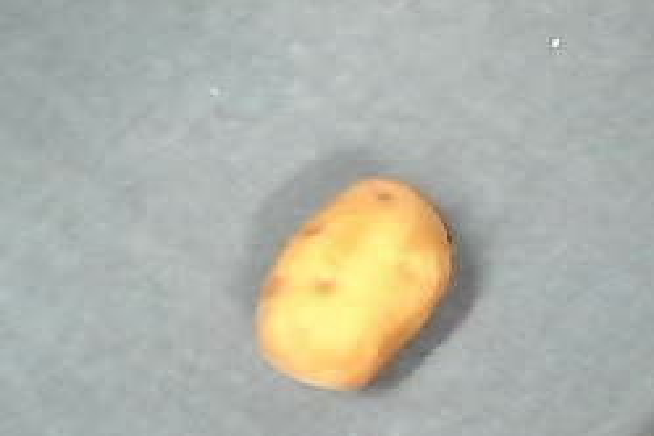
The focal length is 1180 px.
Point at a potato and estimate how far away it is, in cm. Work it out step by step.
Pixel: (355, 279)
Opposite edges: (274, 366), (432, 208)
Size in pixels = √((432 - 274)² + (366 - 208)²) = 223 px
Physical size ≈ 8.8 cm
Depth = focal length · physical size / size in pixels = 1180 · 8.8 / 223 = 46.6 cm
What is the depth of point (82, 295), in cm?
49.4
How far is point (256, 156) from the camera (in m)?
0.524
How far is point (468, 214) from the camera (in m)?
0.517
